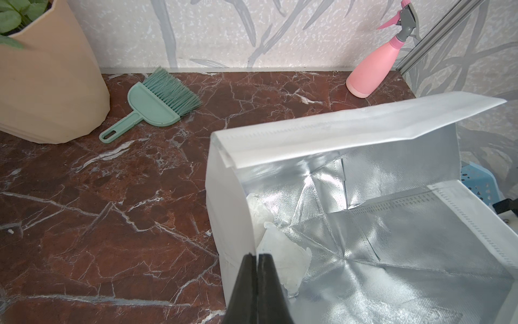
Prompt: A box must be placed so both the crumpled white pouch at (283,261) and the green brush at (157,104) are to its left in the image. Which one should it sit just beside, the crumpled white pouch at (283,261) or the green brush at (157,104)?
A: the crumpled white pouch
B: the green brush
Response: A

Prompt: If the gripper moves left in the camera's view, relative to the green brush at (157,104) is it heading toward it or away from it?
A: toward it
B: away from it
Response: A

